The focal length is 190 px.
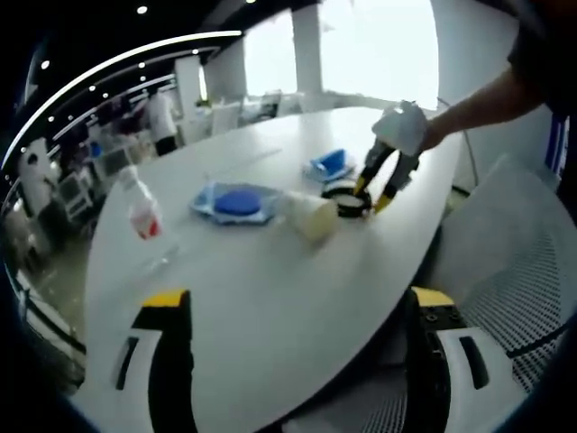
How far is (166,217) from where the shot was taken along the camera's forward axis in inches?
14.99

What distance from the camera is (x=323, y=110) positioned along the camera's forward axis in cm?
160.9

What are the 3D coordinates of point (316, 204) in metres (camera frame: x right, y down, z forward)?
(0.029, -0.012, 0.284)

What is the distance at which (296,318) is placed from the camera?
20.5cm

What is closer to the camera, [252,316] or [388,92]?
[252,316]

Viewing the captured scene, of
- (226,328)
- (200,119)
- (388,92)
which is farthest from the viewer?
(200,119)

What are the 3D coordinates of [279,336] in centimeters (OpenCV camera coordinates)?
(-2.0, 14.2, 18.7)

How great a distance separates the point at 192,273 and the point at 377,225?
0.327 metres

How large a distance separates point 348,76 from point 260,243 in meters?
2.779

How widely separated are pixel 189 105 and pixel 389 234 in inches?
228.03

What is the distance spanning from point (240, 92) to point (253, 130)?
409.6 centimetres

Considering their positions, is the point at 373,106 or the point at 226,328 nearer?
the point at 226,328

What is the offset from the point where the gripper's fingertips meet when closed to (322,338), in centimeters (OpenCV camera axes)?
(3.1, 9.2, 5.8)

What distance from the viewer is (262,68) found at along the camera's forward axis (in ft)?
10.378

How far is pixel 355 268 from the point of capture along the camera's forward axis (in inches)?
10.20

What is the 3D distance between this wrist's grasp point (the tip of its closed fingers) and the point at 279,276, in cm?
14.0

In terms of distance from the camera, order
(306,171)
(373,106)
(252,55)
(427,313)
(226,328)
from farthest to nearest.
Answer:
1. (252,55)
2. (373,106)
3. (306,171)
4. (226,328)
5. (427,313)

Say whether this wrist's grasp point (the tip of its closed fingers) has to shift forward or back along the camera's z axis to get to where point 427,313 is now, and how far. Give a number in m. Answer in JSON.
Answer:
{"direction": "back", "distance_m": 0.055}

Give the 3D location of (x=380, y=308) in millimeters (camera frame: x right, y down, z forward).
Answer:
(104, 121, 203)

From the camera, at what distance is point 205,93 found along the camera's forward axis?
4607 mm

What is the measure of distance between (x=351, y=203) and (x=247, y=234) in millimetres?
214

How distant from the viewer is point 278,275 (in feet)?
0.848

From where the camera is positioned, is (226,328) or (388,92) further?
(388,92)

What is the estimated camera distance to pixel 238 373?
0.485 ft

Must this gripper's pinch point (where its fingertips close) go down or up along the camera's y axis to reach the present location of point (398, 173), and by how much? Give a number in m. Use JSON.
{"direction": "up", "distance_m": 0.113}

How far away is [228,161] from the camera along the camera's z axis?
632mm

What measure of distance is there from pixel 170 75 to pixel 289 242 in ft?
20.618
